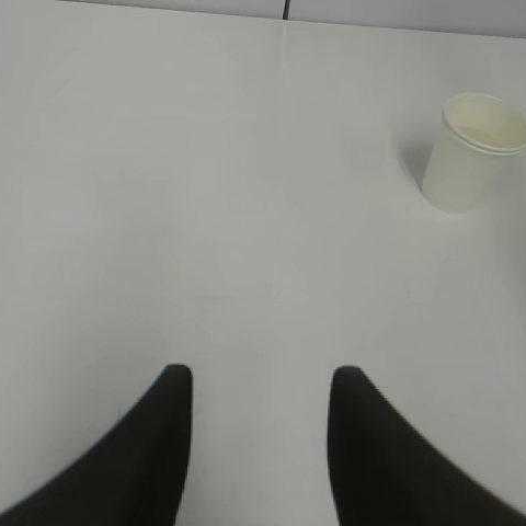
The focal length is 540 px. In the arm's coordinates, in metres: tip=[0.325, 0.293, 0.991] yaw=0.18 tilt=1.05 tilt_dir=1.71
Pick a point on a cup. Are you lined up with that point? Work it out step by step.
Cup: pixel (475, 151)
Where the gripper would land if lowered straight down: below the picture
Offset right in the picture ≈ 0.180 m
Offset up in the picture ≈ 0.277 m
Picture right, in the arm's axes = (cos(yaw), sin(yaw)) = (cos(0.18), sin(0.18)) = (0.984, 0.179)
Picture up, in the arm's axes = (-sin(yaw), cos(yaw)) = (-0.179, 0.984)
Move = offset right * picture right + offset up * picture up = 0.180 * (0.984, 0.179) + 0.277 * (-0.179, 0.984) = (0.128, 0.305) m
Goal = tip + move = (0.325, 0.293) + (0.128, 0.305) = (0.453, 0.598) m
Length of the move = sqrt(0.128^2 + 0.305^2) = 0.331 m
Lined up (within 0.02 m)? 0.331 >= 0.02, so no
